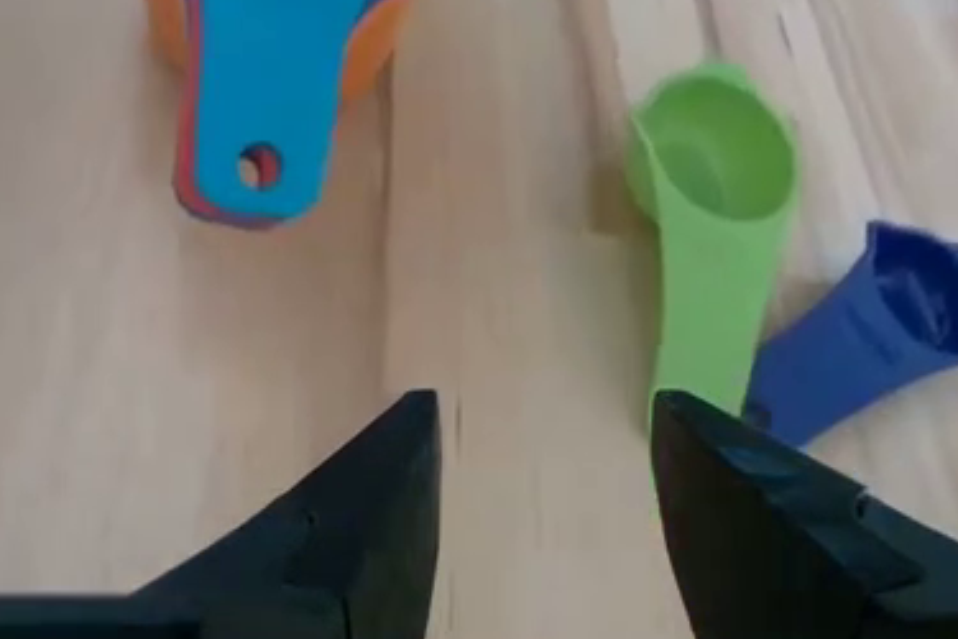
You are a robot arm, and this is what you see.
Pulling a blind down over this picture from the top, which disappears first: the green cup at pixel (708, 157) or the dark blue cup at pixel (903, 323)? the green cup
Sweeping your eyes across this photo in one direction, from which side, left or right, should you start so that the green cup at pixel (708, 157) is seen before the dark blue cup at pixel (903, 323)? left
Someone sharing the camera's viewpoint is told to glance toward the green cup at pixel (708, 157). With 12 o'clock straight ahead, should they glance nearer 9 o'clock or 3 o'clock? 3 o'clock
